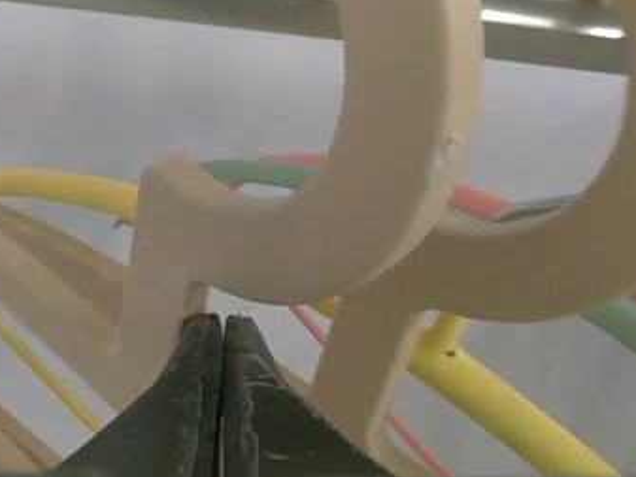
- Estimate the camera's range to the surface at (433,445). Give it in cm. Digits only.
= 56.6
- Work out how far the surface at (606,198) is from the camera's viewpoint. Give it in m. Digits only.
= 0.114
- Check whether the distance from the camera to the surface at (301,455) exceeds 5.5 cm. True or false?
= true
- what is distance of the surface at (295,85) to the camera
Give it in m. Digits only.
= 0.405
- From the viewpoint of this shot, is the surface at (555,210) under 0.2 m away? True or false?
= true
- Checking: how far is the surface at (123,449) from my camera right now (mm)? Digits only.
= 85
